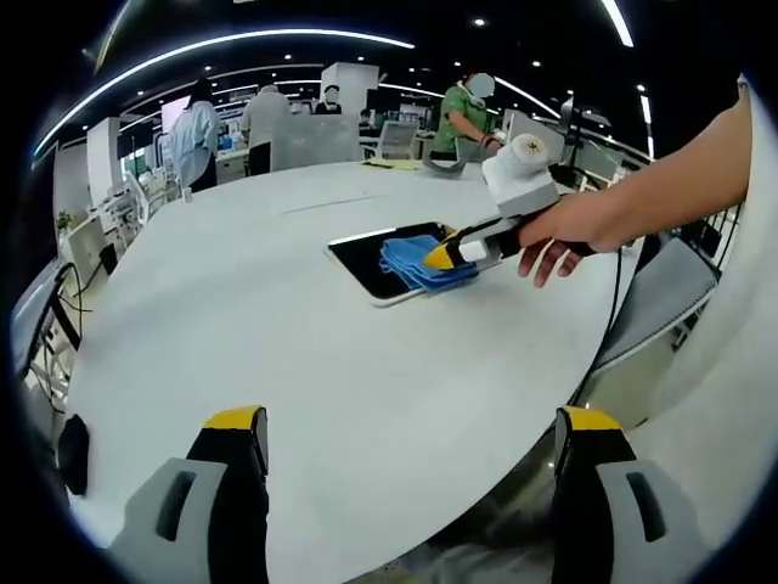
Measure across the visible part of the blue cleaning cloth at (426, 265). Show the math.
Physical size ≈ 11.8 cm
Endpoints: (385, 239), (457, 285)
Apparent size = sqrt((457 - 385)^2 + (285 - 239)^2) = 85 px
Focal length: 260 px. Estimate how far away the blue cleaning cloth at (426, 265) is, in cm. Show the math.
Depth = focal length * physical size / apparent size = 260 * 11.8 / 85 = 36.1 cm
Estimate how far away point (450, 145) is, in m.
1.559
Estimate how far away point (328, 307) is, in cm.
28.1
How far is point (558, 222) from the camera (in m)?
0.207
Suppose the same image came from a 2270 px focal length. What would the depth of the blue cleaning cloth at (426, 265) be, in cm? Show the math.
Depth = focal length * physical size / apparent size = 2270 * 11.8 / 85 = 315.1 cm
